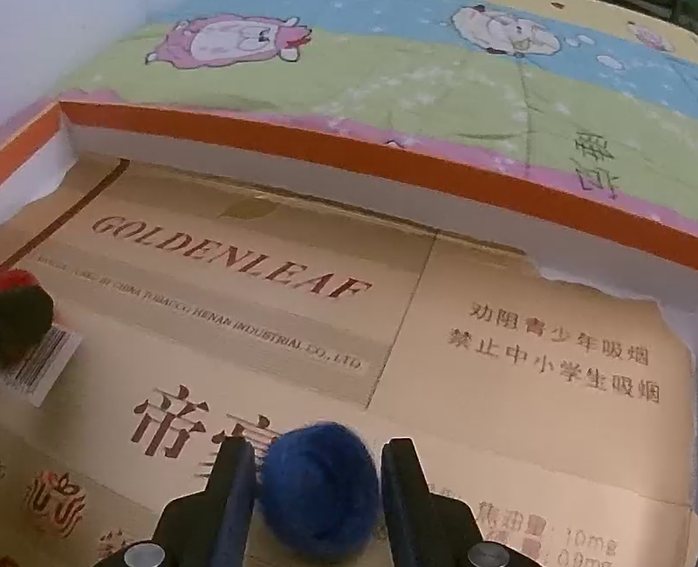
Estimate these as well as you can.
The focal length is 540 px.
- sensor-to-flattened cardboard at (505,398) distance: 152 millimeters
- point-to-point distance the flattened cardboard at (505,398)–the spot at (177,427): 95 millimeters
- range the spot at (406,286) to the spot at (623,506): 100 millimeters
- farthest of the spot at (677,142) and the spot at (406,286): the spot at (677,142)
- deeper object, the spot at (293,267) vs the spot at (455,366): the spot at (293,267)
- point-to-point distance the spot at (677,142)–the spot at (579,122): 67 millimeters
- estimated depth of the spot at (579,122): 275 millimeters
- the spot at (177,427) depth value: 140 millimeters
